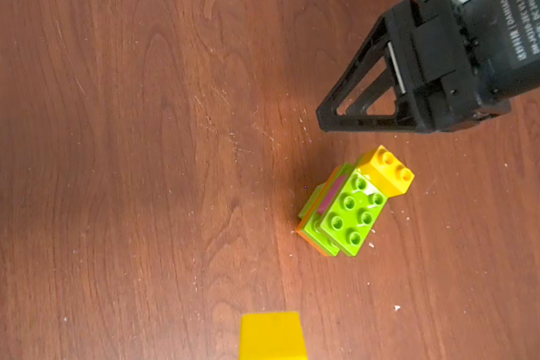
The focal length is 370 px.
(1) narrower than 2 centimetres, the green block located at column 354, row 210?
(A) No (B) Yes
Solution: A
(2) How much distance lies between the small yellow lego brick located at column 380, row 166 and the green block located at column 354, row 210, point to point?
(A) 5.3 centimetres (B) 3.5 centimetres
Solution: B
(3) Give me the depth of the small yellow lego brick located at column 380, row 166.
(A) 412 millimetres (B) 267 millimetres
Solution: B
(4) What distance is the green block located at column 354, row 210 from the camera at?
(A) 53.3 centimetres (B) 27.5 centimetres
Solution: B
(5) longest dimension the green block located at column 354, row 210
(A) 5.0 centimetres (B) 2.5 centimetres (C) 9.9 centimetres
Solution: A
